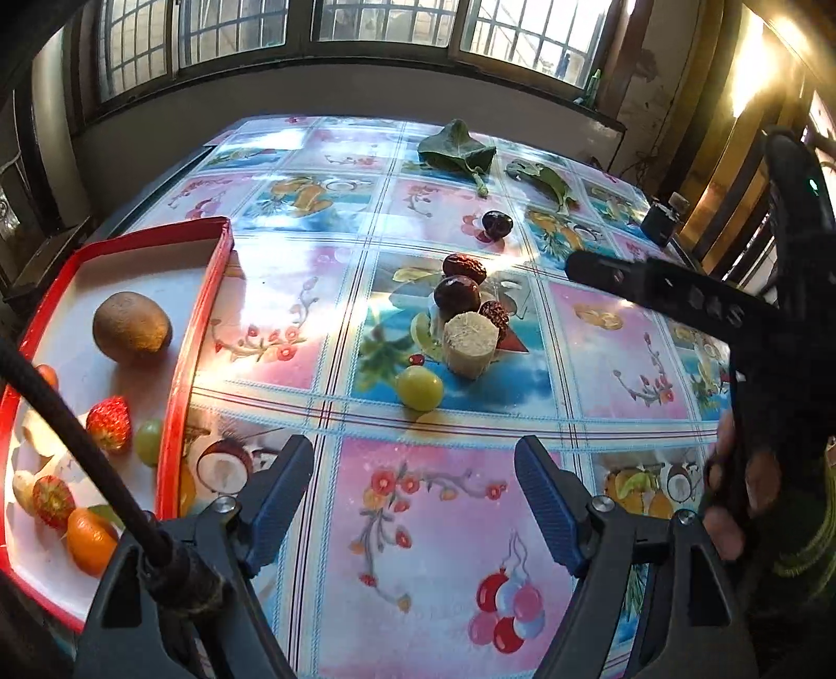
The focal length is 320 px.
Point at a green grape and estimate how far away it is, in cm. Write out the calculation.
Location: (419, 387)
Endpoints: (402, 371), (437, 406)
Apparent span = √((437 − 402)² + (406 − 371)²) = 49 px
Physical span ≈ 2.5 cm
Depth = focal length × physical span ÷ apparent span = 320 × 2.5 ÷ 49 = 16.3 cm
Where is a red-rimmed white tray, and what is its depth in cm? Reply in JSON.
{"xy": [175, 265], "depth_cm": 20.2}
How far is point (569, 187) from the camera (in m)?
0.393
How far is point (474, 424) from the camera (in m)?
0.167
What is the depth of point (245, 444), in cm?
14.1
